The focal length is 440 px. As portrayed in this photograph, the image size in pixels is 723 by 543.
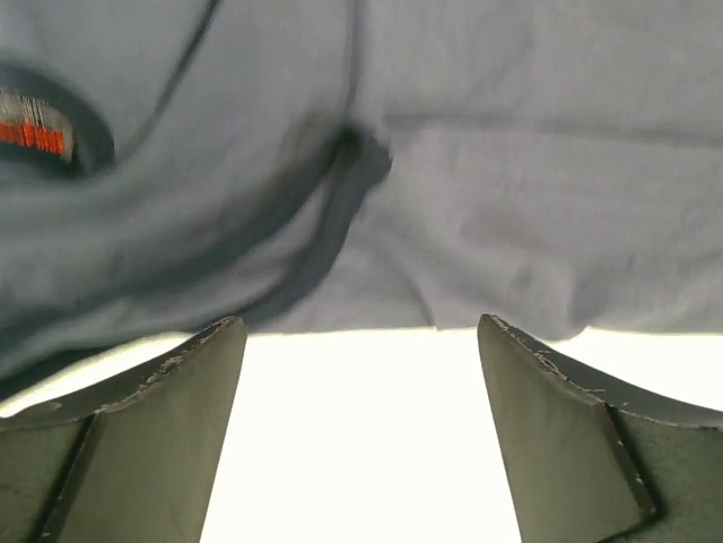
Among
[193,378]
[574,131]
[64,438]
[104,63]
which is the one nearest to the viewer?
[64,438]

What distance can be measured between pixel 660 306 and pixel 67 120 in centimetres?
38.7

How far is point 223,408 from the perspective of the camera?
0.128 metres

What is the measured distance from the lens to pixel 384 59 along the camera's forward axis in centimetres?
24.0

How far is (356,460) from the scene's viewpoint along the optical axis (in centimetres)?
27.4

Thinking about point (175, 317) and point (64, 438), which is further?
point (175, 317)

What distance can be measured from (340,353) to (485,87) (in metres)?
0.180

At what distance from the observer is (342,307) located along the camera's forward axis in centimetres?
25.1

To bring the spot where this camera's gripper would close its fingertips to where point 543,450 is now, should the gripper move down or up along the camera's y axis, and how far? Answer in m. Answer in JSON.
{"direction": "down", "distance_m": 0.022}

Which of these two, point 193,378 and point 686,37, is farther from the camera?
point 686,37

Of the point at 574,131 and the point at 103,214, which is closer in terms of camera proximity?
the point at 103,214

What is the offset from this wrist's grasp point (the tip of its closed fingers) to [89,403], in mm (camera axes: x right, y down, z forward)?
(-47, 5, -72)

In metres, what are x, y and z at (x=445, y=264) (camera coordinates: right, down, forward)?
(0.048, -0.007, 0.264)

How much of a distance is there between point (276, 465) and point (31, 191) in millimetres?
193

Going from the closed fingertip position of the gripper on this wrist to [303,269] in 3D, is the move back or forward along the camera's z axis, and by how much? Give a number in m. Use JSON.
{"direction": "forward", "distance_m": 0.090}

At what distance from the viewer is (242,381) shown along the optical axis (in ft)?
0.818

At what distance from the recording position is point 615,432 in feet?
0.230

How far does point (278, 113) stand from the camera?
23.2 cm

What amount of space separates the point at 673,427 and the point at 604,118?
28.5 cm

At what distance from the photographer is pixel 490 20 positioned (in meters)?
0.258

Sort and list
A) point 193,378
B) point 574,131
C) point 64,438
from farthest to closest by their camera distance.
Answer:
point 574,131
point 193,378
point 64,438

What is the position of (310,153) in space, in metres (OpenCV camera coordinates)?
(-0.030, -0.065, 0.236)

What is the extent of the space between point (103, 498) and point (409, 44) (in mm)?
248

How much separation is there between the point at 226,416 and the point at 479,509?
24.1 cm

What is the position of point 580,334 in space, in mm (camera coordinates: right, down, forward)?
(150, 41, 306)

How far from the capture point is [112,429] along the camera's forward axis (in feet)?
0.238

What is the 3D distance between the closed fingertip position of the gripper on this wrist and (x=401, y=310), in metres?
0.114
